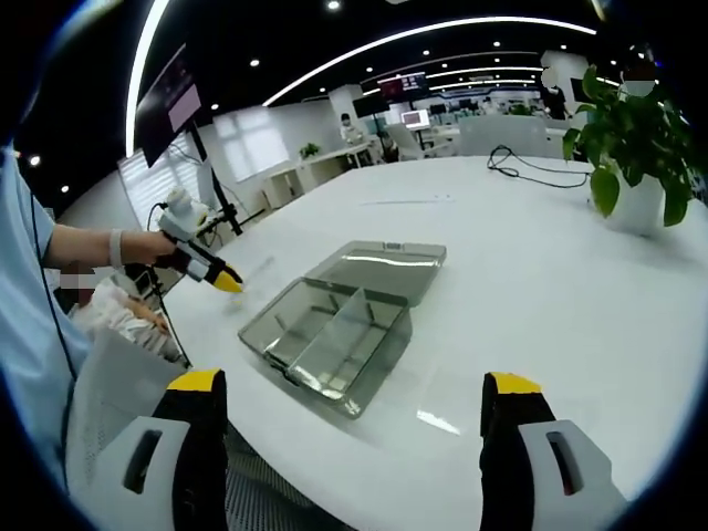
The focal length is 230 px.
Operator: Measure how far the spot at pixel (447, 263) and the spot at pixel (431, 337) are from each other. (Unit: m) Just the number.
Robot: 0.129
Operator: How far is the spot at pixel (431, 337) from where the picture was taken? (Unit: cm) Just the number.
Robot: 21.8
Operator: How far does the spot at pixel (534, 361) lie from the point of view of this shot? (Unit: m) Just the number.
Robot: 0.150
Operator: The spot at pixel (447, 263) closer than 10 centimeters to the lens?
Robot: Nope.
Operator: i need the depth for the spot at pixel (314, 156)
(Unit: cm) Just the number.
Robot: 390.5
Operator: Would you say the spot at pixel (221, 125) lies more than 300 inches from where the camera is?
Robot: Nope.
